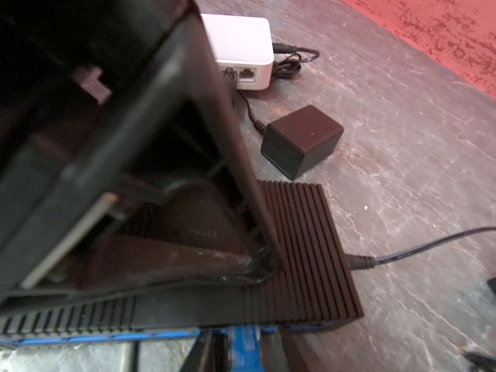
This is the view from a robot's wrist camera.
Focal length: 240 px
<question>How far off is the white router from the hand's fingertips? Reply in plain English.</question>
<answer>20.5 cm from the fingertips.</answer>
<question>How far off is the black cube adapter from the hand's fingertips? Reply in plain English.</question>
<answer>11.8 cm from the fingertips.</answer>
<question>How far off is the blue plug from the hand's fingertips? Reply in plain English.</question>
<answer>1.4 cm from the fingertips.</answer>
